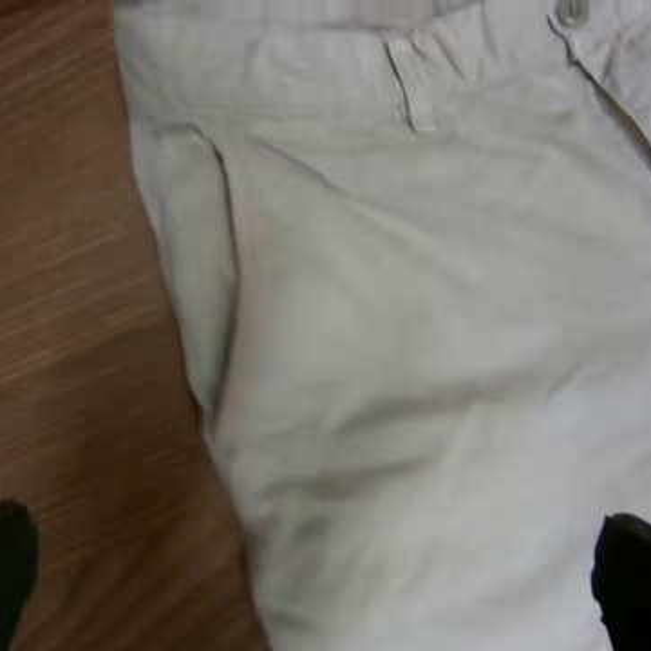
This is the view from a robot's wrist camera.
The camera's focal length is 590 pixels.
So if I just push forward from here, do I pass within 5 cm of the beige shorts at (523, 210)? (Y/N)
N
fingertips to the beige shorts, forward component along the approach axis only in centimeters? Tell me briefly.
Still 22.1 cm.
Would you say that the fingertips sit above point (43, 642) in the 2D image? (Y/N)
Y.
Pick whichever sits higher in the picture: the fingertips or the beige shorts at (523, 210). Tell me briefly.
In the picture, the beige shorts at (523, 210) appears higher than the fingertips.
